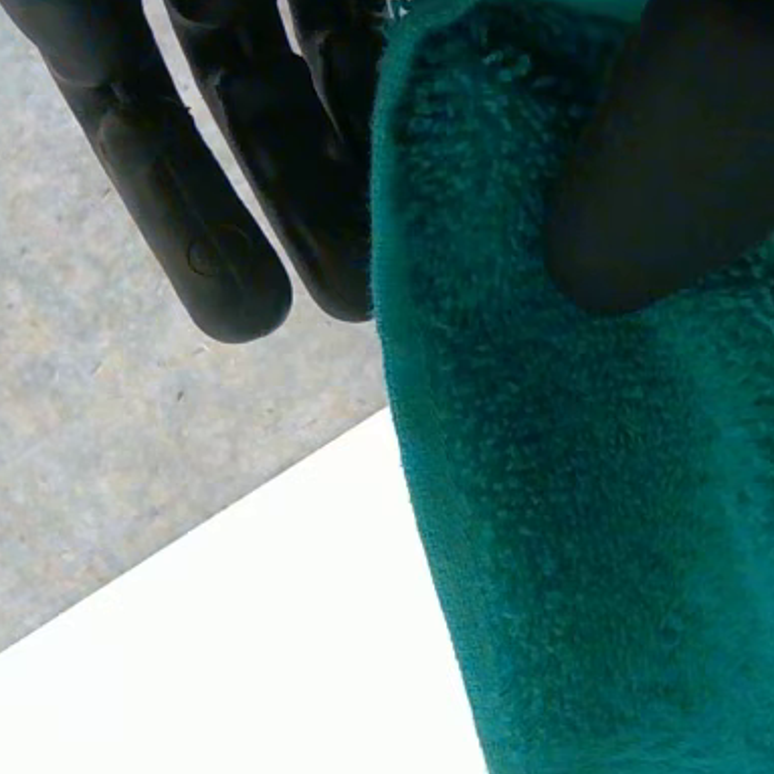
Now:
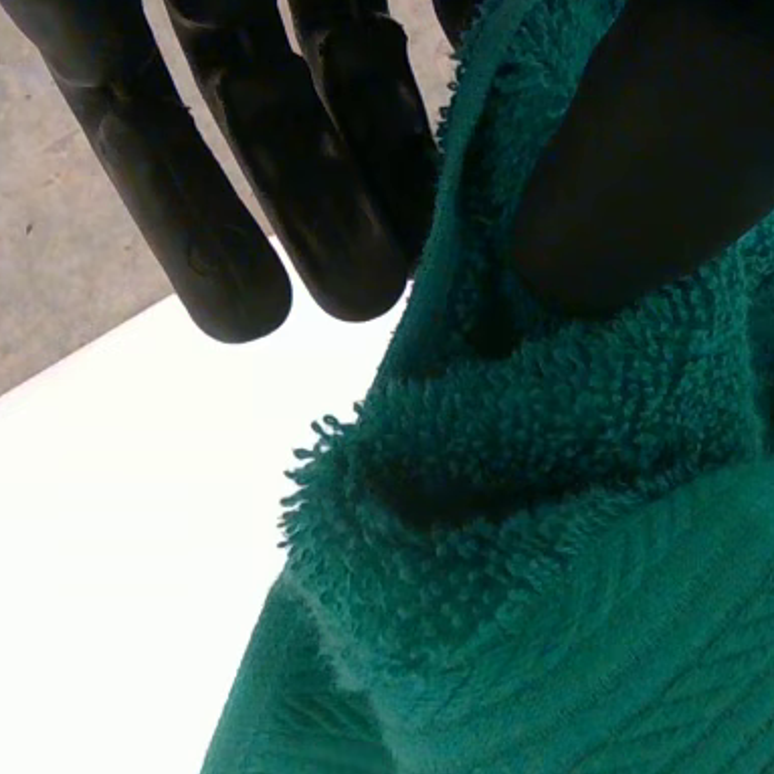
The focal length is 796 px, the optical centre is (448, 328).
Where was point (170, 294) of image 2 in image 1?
[309, 454]
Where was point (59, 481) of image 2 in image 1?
[213, 667]
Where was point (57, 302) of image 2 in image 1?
[203, 465]
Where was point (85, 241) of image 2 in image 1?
[231, 405]
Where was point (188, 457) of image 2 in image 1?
[345, 649]
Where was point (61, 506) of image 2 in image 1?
[217, 696]
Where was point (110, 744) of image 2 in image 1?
out of view
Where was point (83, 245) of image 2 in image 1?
[229, 409]
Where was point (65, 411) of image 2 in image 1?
[213, 583]
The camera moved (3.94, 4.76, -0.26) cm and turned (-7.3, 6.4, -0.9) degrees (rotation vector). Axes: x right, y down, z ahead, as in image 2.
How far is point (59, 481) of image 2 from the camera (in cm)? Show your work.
Match in image 1: (213, 667)
Lens distortion: small
Without the rotation = (213, 667) rotated by (7.3, -6.4, 0.9) degrees = (121, 559)
Parallax in y = 559 - 481 = 78 px
Pixels from centre = 559 - 328 = 231 px
Depth = (focal length * move down - pixels from centre * move ahead) / parallax = (796 * 4.76 - 231 * (-0.26)) / 78 = (3788.96 - (-60.06)) / 78 = 3849.02 / 78 = 49.3 cm
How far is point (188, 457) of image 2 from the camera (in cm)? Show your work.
Match in image 1: (345, 649)
Lens distortion: small
Without the rotation = (345, 649) rotated by (7.3, -6.4, 0.9) degrees = (255, 539)
Parallax in y = 539 - 457 = 82 px
Pixels from centre = 539 - 328 = 211 px
Depth = (focal length * move down - pixels from centre * move ahead) / parallax = (796 * 4.76 - 211 * (-0.26)) / 82 = (3788.96 - (-54.86)) / 82 = 3843.82 / 82 = 46.9 cm
